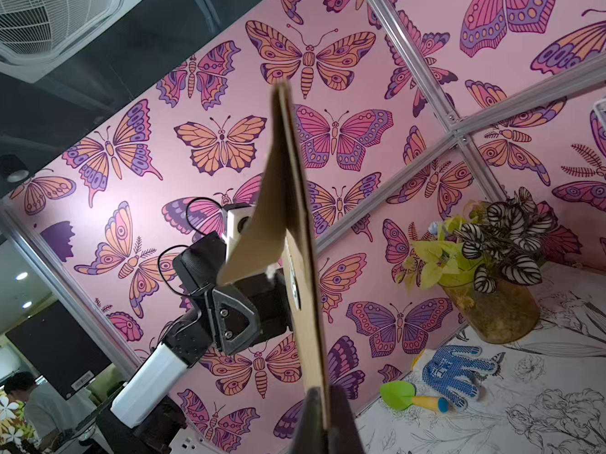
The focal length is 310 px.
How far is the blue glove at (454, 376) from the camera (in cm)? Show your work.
True size ≈ 13.4 cm
Opposite edges: (441, 394), (478, 347)
Size in the image = √((478 − 441)² + (394 − 347)²) = 60 px
Depth = focal length × true size / size in the image = 310 × 13.4 / 60 = 69.2 cm
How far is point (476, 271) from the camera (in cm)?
57.1
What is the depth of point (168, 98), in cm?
76.7
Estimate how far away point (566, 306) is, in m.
0.645
